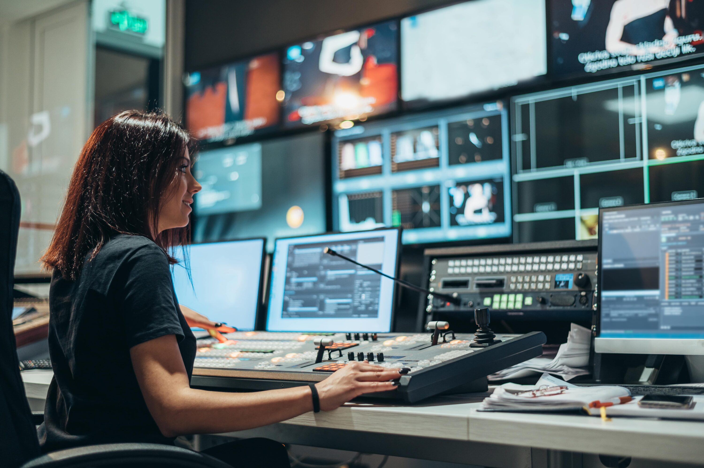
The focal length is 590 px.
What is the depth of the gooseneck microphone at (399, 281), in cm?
168.5
